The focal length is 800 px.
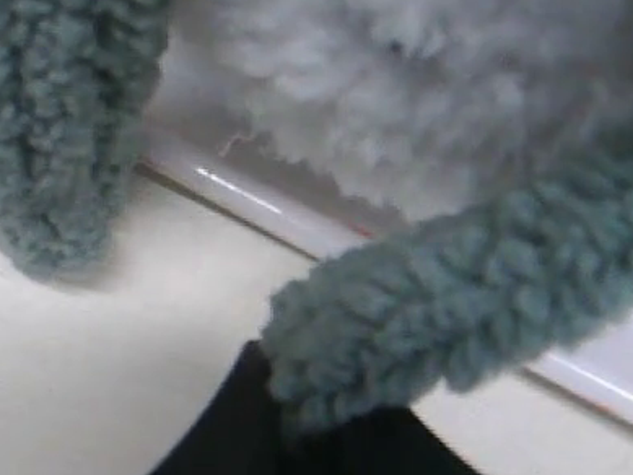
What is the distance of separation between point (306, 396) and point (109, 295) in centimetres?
7.6

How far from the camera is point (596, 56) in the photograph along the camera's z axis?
0.287ft

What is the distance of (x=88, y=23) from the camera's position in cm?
8.4

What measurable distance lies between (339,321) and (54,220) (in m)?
0.052

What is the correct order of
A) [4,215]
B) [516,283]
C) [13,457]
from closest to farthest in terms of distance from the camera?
1. [516,283]
2. [4,215]
3. [13,457]

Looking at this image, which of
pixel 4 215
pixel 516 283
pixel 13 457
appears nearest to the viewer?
pixel 516 283

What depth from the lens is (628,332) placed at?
0.174 meters

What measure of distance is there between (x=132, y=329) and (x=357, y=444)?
3.36 inches

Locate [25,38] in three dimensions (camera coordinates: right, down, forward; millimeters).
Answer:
(-32, -22, 85)

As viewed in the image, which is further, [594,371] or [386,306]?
[594,371]

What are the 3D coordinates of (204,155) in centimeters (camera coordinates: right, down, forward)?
(-2.3, -1.7, 16.3)

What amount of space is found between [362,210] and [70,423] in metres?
0.072

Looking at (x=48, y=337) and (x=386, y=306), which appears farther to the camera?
(x=48, y=337)

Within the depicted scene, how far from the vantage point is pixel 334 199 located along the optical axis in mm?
165

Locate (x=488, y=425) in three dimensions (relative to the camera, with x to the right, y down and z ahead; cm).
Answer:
(3.5, 3.8, 16.8)

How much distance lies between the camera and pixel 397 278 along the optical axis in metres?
0.091

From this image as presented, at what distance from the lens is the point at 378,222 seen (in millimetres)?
165

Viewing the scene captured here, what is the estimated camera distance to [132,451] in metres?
0.157

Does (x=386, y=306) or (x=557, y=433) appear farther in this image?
(x=557, y=433)

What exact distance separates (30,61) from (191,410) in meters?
0.090

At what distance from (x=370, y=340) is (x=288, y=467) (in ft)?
0.067

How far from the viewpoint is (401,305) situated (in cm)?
9.0

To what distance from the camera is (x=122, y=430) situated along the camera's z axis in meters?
0.157
